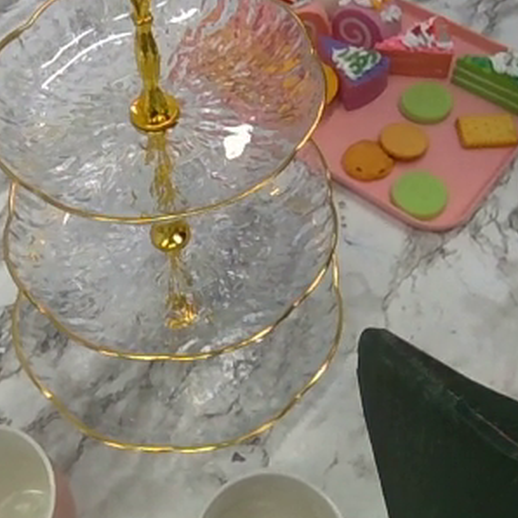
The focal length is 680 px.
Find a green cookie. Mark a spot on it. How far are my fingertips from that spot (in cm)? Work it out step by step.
Where the fingertips would meet: pixel (153, 343), depth ≈ 14.9 cm
Green cookie: pixel (419, 195), depth ≈ 55.6 cm
Ahead = object depth − fingertip depth = 55.6 − 14.9 = 40.7 cm
Right of the fingertips ≈ 19.9 cm
Down from the fingertips ≈ -6.9 cm
Distance = √(ahead² + right² + down²) = √(40.7² + 19.9² + (-6.9)²) = 45.8 cm
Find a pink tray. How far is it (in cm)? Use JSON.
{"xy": [470, 174], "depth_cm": 56.8}
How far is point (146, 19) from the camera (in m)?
0.284
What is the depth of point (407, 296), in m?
0.519
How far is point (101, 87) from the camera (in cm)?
33.4
